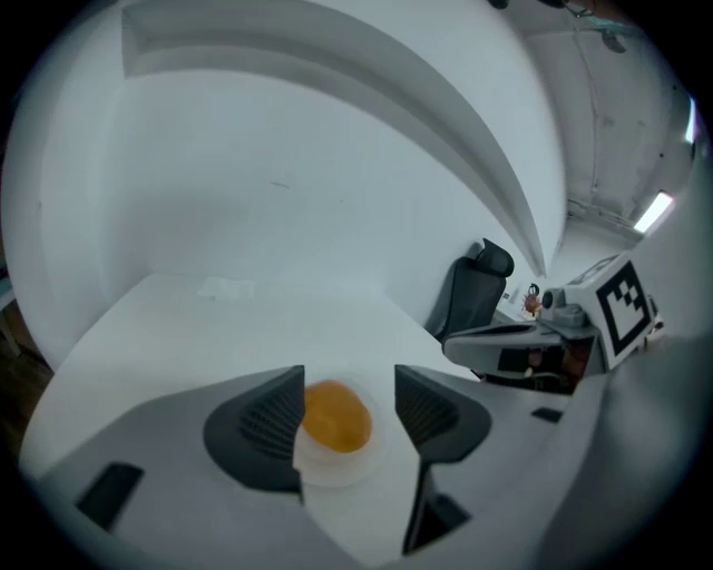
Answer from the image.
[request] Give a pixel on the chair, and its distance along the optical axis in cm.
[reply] column 474, row 293, 86 centimeters
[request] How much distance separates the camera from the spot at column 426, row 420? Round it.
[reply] 6 centimeters
